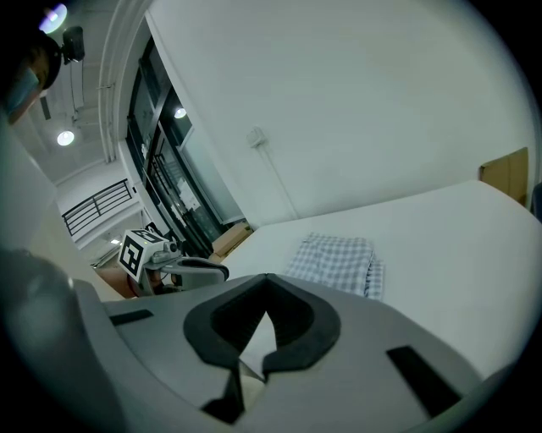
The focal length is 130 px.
**Camera-wise, the surface at (261, 209) or the surface at (381, 152), which is closer?**
The surface at (381, 152)

**Need the farther of the surface at (194, 238) and the surface at (241, 161) from the camera.**
The surface at (194, 238)

**quick check: the surface at (320, 176) or the surface at (193, 222) closer to cam?**
The surface at (320, 176)

**I want to know how far the surface at (241, 105) is from the camera.**
56.6 cm

